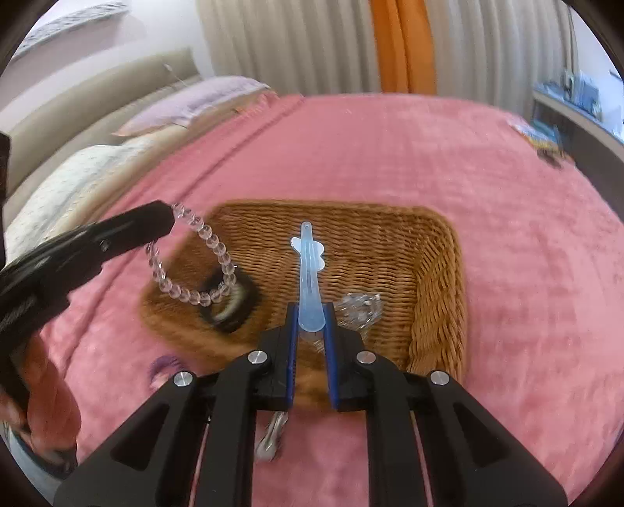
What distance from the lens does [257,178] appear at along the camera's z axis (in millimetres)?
460

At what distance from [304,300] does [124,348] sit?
0.281 meters

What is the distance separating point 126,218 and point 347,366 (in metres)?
0.114

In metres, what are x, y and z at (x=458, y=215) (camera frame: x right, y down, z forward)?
(0.206, -0.054, 0.289)

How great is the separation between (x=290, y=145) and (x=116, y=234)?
1.851 ft

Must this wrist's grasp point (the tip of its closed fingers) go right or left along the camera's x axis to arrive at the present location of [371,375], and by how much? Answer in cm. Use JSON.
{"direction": "right", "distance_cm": 1.9}

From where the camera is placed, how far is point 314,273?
5.32 inches

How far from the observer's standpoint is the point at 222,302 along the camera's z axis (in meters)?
0.222

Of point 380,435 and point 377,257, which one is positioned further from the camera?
point 377,257

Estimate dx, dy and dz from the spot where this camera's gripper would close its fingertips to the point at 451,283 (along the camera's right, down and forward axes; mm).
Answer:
(103, -14, 26)

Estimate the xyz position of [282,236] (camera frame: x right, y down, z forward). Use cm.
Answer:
(-3.4, -2.1, 28.8)

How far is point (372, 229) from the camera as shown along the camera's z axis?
0.241 m

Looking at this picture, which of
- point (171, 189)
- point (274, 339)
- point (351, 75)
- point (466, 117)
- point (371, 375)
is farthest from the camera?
point (351, 75)

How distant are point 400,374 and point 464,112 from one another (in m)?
1.031

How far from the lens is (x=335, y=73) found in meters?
1.415

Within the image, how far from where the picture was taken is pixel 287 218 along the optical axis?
0.900 ft

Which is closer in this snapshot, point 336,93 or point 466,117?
point 466,117

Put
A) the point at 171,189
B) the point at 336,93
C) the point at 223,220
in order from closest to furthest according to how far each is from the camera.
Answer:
1. the point at 223,220
2. the point at 171,189
3. the point at 336,93

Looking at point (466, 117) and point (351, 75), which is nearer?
point (466, 117)

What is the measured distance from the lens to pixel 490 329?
0.175 metres

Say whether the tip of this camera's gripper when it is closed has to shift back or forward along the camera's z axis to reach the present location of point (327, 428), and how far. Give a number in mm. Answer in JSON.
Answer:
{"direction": "forward", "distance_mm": 24}

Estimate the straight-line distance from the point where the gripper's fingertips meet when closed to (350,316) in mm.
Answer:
68

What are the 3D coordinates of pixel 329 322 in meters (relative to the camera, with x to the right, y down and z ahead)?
(0.008, 0.031, 0.104)

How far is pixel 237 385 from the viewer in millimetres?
66

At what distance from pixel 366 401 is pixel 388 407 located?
1.2 cm

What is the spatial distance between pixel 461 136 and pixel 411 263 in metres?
0.507

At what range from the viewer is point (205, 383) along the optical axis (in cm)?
6.7
